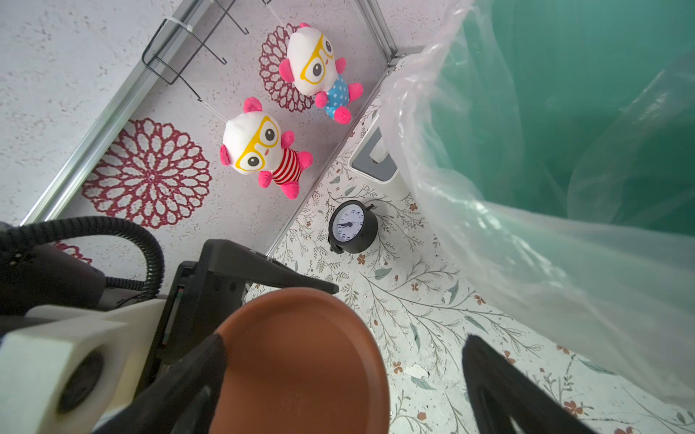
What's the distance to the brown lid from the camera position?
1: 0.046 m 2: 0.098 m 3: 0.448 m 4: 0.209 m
2: 0.098 m
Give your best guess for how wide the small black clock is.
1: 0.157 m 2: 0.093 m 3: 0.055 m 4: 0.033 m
2: 0.093 m
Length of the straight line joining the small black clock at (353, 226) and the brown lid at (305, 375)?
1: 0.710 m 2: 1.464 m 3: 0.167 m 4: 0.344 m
4: 0.344 m
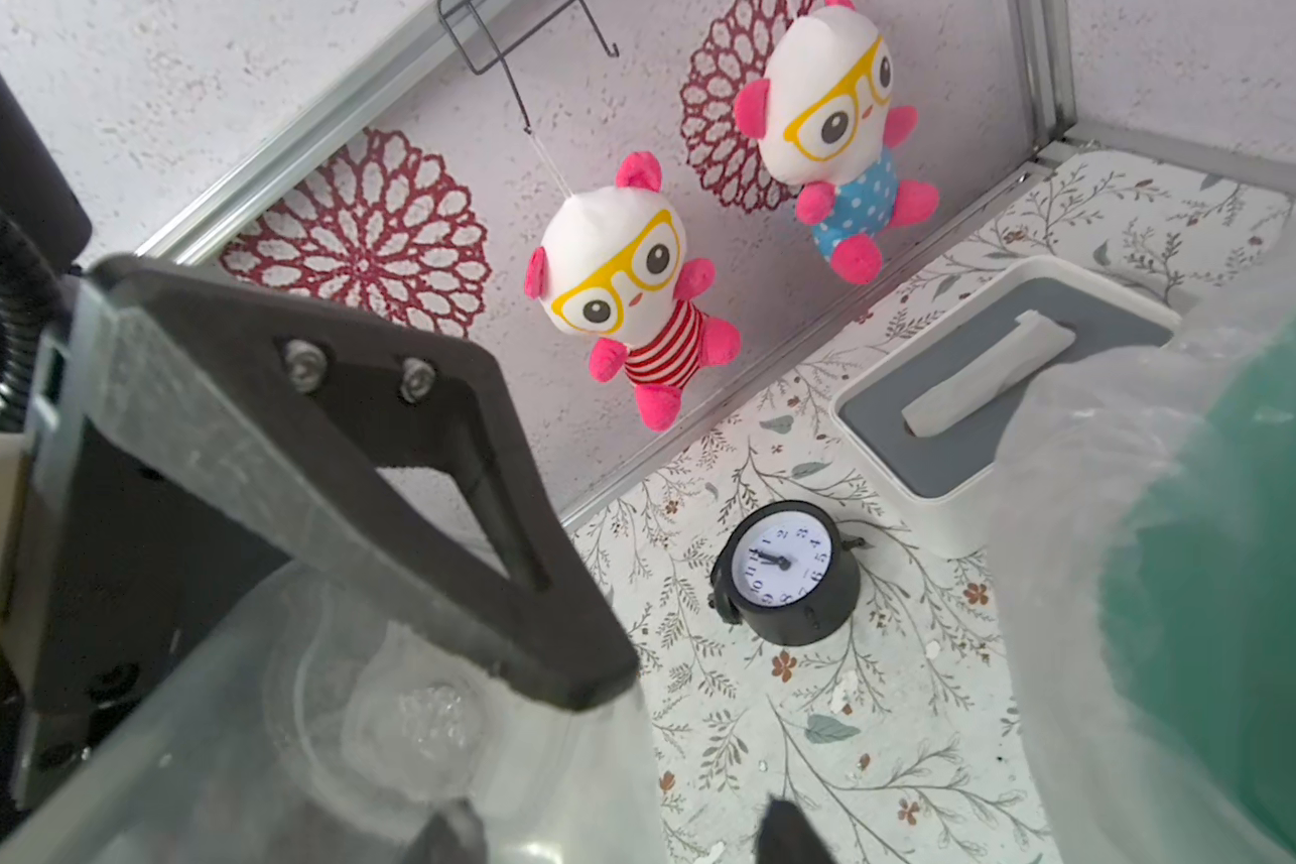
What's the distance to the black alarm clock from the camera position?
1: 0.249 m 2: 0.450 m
2: 0.450 m
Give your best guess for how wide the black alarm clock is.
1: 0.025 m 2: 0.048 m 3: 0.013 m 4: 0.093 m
4: 0.093 m
